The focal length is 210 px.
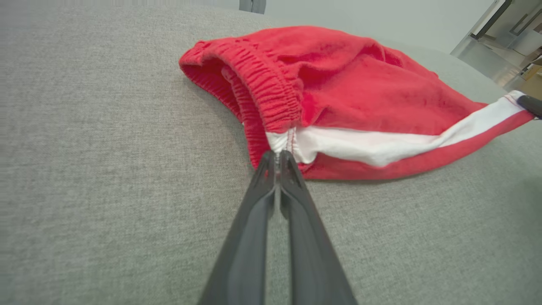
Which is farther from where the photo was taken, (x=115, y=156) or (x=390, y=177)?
(x=390, y=177)

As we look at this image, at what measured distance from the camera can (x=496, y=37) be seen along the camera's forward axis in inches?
123.53

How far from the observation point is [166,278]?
0.295 feet

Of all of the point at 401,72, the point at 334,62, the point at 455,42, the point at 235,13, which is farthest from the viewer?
the point at 455,42

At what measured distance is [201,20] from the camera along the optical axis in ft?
0.785

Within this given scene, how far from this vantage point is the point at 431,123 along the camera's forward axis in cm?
16.2

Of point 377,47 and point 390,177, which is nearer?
point 390,177

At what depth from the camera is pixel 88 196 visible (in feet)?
0.325

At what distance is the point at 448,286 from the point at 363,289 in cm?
6.3

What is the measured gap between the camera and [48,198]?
0.307ft

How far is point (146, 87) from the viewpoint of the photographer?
0.148 m

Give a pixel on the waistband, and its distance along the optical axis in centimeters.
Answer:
[271,93], 10.6 centimeters

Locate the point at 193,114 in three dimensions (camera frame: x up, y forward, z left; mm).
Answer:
(22, 144, 54)

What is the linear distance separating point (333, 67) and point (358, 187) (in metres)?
0.084

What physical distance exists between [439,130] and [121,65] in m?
0.260

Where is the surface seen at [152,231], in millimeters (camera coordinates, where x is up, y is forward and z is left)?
(-41, 98, 57)

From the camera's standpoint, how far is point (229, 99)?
15.1 centimetres

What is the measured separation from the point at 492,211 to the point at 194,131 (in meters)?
0.252
